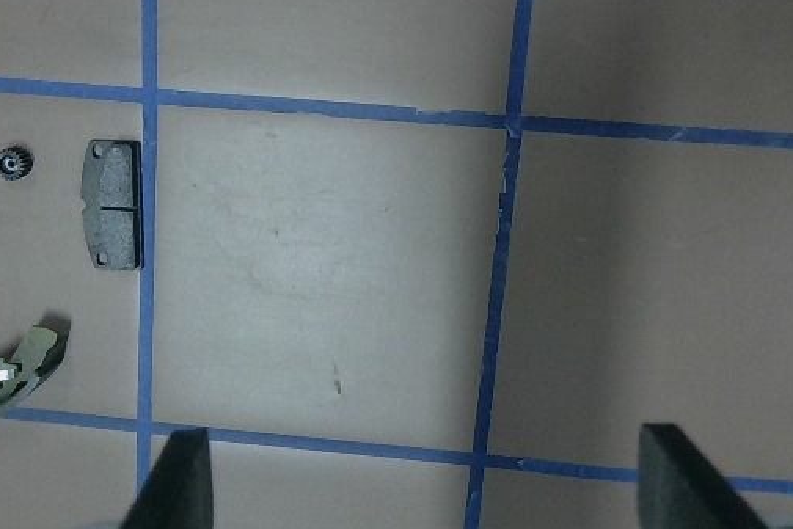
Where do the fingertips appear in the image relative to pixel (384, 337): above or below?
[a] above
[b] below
b
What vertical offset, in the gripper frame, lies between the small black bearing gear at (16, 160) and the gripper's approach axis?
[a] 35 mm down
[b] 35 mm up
b
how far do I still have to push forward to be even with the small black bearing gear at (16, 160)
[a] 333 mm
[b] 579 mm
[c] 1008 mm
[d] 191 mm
a
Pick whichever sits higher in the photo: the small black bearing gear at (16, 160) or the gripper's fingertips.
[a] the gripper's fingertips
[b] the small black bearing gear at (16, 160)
b
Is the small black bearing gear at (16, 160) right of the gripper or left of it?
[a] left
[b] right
a
